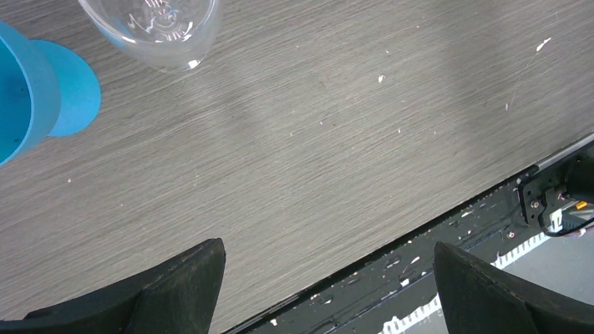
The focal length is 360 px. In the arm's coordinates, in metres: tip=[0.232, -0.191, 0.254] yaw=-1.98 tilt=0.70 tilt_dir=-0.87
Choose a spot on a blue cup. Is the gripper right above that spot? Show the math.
Blue cup: pixel (40, 87)
Where the gripper would land: (246, 163)
Offset right in the picture ≈ -0.115 m
Offset up in the picture ≈ 0.065 m
Picture right, in the arm's axes = (cos(yaw), sin(yaw)) = (cos(-1.98), sin(-1.98)) = (-0.398, -0.917)
Picture up, in the arm's axes = (-sin(yaw), cos(yaw)) = (0.917, -0.398)
Move = offset right * picture right + offset up * picture up = -0.115 * (-0.398, -0.917) + 0.065 * (0.917, -0.398) = (0.105, 0.080) m
New position = tip + move = (0.232, -0.191) + (0.105, 0.080) = (0.337, -0.111) m
Distance to move = sqrt(0.105^2 + 0.080^2) = 0.132 m
Lined up (within 0.02 m)? 0.132 >= 0.02, so no
